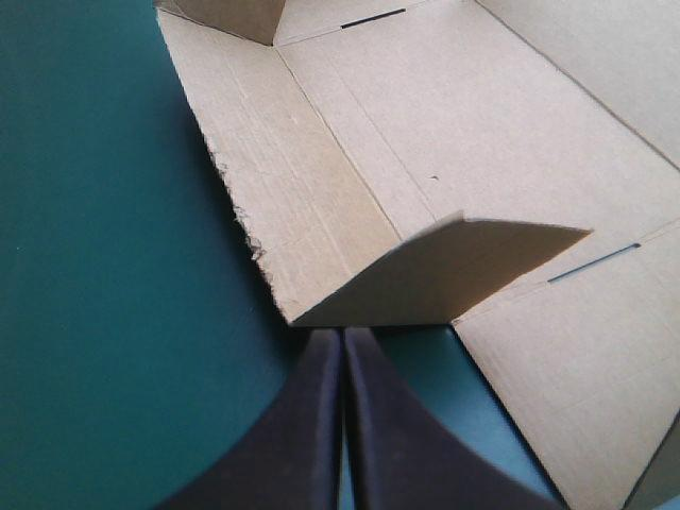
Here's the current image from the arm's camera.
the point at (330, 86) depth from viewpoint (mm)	395
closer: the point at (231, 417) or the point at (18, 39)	point at (231, 417)
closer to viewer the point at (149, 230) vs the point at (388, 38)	point at (149, 230)
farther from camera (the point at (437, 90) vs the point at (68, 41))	point at (68, 41)
